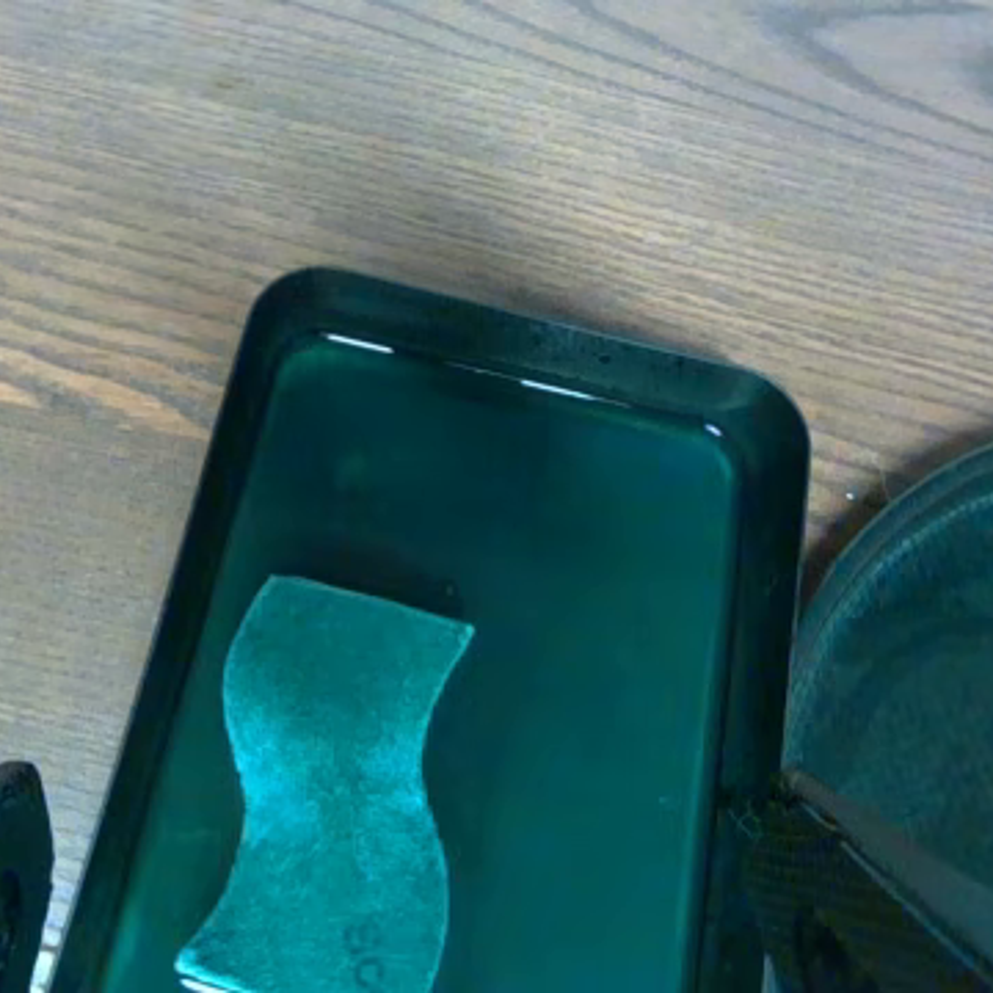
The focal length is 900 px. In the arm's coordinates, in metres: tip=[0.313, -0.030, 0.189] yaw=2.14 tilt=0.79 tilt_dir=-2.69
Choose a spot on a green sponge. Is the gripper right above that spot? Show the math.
Green sponge: pixel (326, 787)
Spot straight below the gripper: (327, 804)
Gap right in the picture ~ 0.000 m
Gap up in the picture ~ 0.005 m
Picture right, in the arm's axes = (cos(yaw), sin(yaw)) = (cos(2.14), sin(2.14)) = (-0.539, 0.842)
Picture up, in the arm's axes = (-sin(yaw), cos(yaw)) = (-0.842, -0.539)
Move = gap right * picture right + gap up * picture up = 0.000 * (-0.539, 0.842) + 0.005 * (-0.842, -0.539) = (-0.004, -0.003) m
New position = tip + move = (0.313, -0.030) + (-0.004, -0.003) = (0.309, -0.033) m
Length of the move = sqrt((-0.004)**2 + (-0.003)**2) = 0.005 m
Lined up (within 0.02 m)? 0.005 < 0.02, so yes
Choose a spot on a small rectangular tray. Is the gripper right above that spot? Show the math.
Small rectangular tray: pixel (619, 387)
Spot straight below the gripper: (327, 804)
Gap right in the picture ~ 0.100 m
Gap up in the picture ~ 0.144 m
Picture right, in the arm's axes = (cos(yaw), sin(yaw)) = (cos(2.14), sin(2.14)) = (-0.539, 0.842)
Picture up, in the arm's axes = (-sin(yaw), cos(yaw)) = (-0.842, -0.539)
Move = gap right * picture right + gap up * picture up = 0.100 * (-0.539, 0.842) + 0.144 * (-0.842, -0.539) = (-0.175, 0.007) m
New position = tip + move = (0.313, -0.030) + (-0.175, 0.007) = (0.138, -0.023) m
Length of the move = sqrt((-0.175)**2 + 0.007**2) = 0.175 m
Lined up (within 0.02 m)? 0.175 >= 0.02, so no
